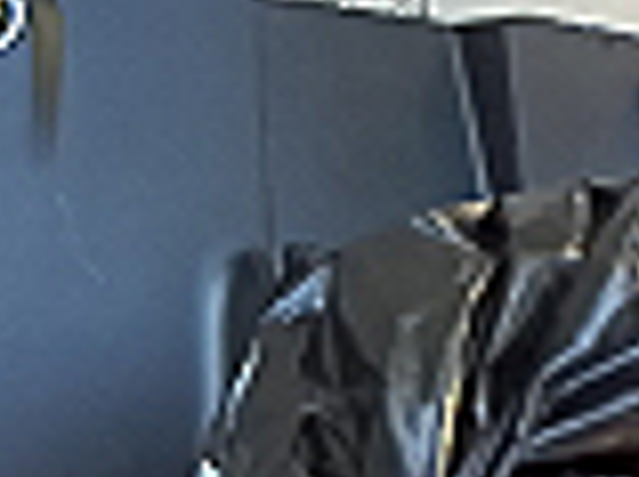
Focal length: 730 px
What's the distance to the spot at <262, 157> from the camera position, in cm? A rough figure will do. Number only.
47
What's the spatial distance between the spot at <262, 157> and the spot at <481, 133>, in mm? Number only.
198
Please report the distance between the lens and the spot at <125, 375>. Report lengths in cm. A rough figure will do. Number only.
41
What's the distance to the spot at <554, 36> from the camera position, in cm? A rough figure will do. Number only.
60
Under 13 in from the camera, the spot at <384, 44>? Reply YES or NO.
NO
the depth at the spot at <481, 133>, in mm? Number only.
585
